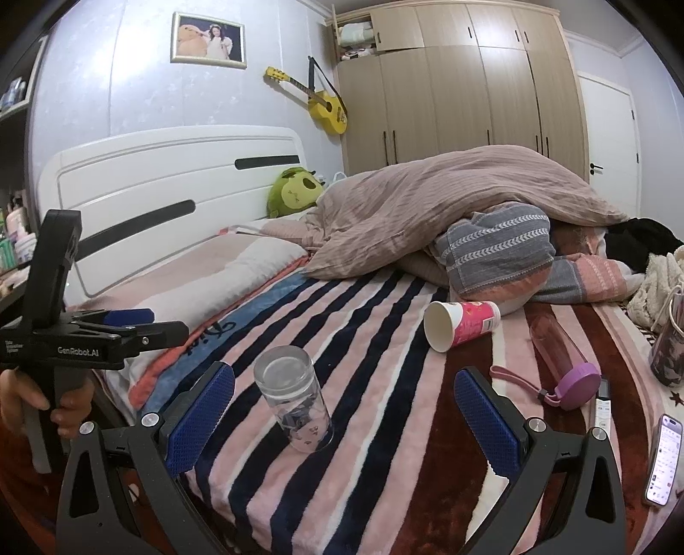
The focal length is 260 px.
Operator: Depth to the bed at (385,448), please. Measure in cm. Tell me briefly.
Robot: Around 26.4 cm.
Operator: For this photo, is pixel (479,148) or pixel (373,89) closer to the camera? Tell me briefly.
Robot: The closer one is pixel (479,148).
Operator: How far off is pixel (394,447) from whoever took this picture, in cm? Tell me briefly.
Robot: About 26.3 cm.
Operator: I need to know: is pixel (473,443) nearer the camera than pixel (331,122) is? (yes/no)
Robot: yes
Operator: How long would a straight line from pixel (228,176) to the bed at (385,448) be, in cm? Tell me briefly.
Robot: It's about 117.6 cm.
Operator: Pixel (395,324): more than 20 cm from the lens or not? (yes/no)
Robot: yes
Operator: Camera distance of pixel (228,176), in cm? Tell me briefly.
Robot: It's about 102.7 cm away.
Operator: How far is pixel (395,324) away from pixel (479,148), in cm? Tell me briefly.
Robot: Approximately 58.4 cm.
